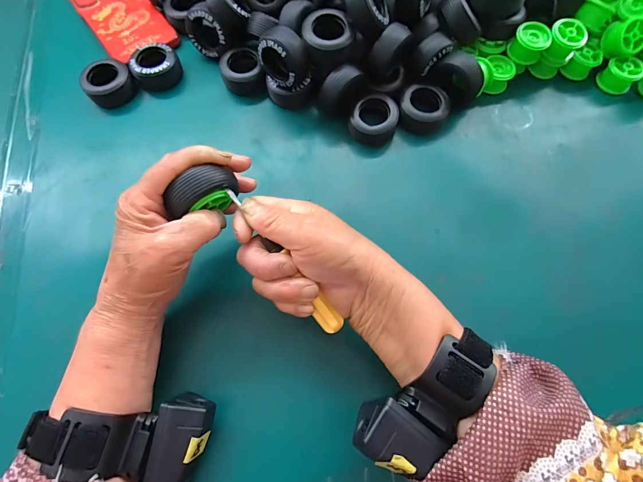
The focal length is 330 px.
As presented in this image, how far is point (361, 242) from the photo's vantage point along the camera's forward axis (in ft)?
0.70

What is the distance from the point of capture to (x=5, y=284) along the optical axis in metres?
0.29

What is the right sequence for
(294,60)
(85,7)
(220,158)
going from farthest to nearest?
(85,7) > (294,60) > (220,158)

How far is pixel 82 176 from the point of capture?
32.1 centimetres

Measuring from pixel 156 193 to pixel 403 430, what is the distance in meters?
0.21

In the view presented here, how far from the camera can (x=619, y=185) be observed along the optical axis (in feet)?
1.05

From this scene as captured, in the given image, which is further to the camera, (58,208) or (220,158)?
(58,208)

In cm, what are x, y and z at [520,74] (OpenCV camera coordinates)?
(22.0, -18.4, 36.4)

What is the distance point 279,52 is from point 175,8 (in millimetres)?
185

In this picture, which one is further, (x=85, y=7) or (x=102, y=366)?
(x=85, y=7)

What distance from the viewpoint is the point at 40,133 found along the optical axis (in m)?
0.34

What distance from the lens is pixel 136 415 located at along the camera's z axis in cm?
21.6

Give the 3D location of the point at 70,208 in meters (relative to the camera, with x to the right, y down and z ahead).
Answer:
(-0.237, -0.031, 0.311)

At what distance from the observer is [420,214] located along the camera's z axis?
0.30 meters

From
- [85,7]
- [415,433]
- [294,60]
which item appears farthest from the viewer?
[85,7]

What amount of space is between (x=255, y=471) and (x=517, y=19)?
467 mm

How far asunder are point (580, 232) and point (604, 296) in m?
0.06

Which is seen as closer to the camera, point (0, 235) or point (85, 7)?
point (0, 235)

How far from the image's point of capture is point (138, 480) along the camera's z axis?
8.15 inches

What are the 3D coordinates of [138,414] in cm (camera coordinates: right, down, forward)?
(-12.0, 11.5, 21.7)

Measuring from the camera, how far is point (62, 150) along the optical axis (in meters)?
0.33

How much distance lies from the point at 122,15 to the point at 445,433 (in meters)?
0.52

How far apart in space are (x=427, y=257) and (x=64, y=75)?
44.3 centimetres
